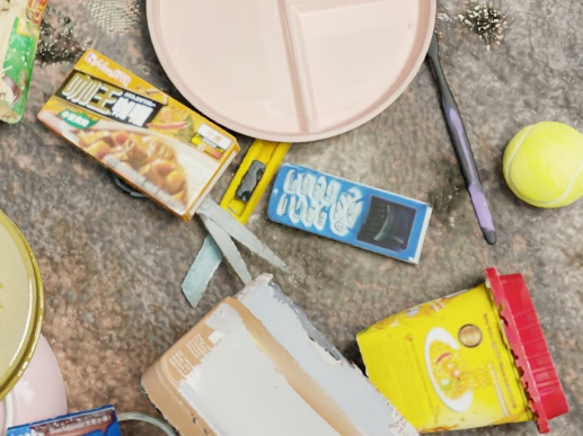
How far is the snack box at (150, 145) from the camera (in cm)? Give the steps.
Edge pixels: (61, 84), (216, 181)
Real size ≈ 14.8 cm
Size in pixels = √((216 - 61)² + (181 - 84)²) = 183 px
Focal length ≈ 1030 px
Depth = focal length · real size / size in pixels = 1030 · 14.8 / 183 = 83.3 cm
